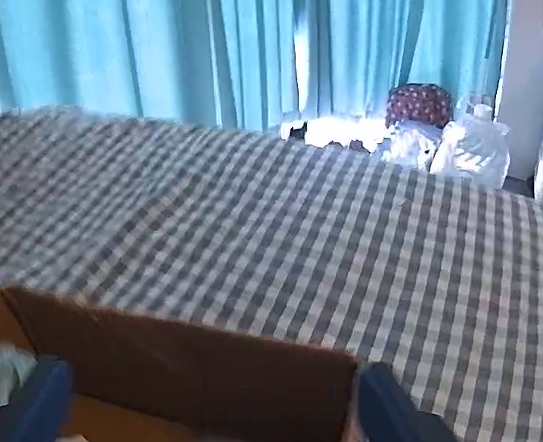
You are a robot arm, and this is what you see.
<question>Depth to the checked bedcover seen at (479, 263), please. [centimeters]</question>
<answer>I'd say 37.0 cm.</answer>
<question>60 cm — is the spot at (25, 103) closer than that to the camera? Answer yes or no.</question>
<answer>No</answer>
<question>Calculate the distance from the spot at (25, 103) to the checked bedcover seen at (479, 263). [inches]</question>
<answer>About 34.5 in, straight-line.</answer>
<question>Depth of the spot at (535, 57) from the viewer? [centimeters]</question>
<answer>The spot at (535, 57) sits about 164.3 cm away.</answer>
